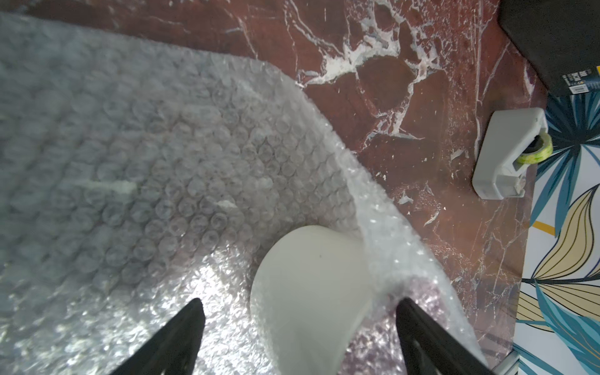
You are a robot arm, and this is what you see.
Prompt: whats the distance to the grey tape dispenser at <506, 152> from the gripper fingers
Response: ~34.0 centimeters

